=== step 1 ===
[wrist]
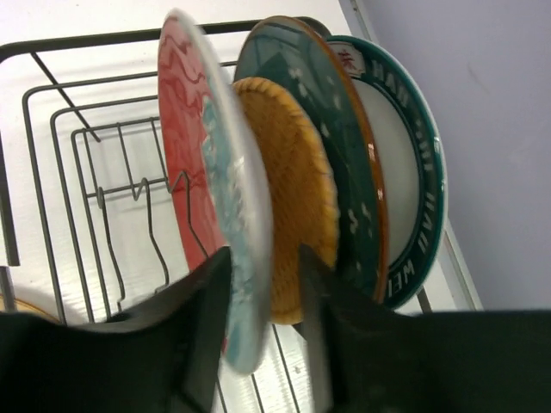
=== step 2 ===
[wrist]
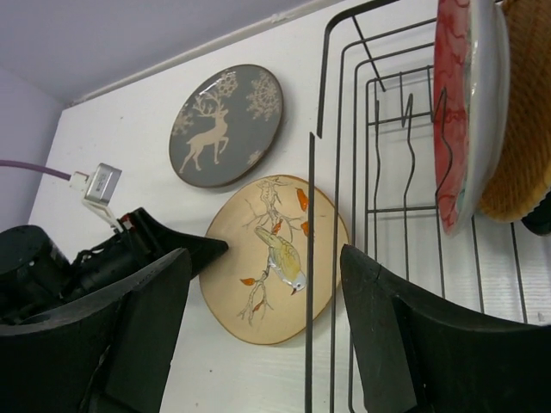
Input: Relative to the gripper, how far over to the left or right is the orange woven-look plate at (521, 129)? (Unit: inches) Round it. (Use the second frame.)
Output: Estimate: 7 inches to the right.
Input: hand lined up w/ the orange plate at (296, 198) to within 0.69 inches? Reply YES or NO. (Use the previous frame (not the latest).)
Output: NO
